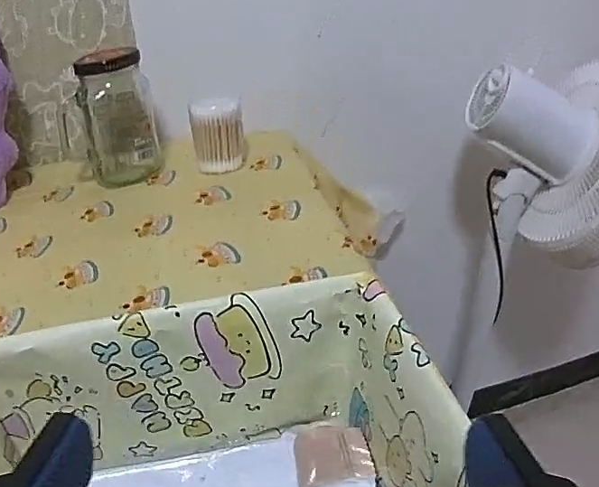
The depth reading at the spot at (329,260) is 17.2 inches.
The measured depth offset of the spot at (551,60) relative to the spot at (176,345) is 21.3 inches.
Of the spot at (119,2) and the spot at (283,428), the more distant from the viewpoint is the spot at (119,2).
